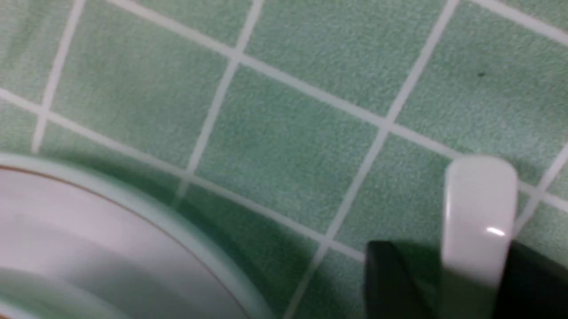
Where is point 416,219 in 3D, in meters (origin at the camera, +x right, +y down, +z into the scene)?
(0.036, 0.016, 0.118)

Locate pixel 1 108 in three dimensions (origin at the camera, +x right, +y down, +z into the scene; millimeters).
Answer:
(-87, -18, 121)

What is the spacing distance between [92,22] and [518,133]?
0.399 ft

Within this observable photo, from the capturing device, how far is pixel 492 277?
4.05 inches

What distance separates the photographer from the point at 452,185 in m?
0.104

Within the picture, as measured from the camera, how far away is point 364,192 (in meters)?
0.118

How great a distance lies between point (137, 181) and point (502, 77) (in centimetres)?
10.8

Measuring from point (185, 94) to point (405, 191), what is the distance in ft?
0.227

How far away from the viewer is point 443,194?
0.116m

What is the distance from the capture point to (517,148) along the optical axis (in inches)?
4.38

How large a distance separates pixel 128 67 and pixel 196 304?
71mm

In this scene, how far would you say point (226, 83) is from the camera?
114mm

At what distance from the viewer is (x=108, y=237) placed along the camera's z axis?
0.117 meters

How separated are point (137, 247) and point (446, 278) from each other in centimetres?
8.6

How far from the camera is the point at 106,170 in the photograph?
0.122 meters

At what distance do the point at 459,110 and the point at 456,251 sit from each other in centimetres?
3.8

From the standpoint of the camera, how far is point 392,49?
108 mm

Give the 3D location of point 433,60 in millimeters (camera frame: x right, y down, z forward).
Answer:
(38, -28, 108)
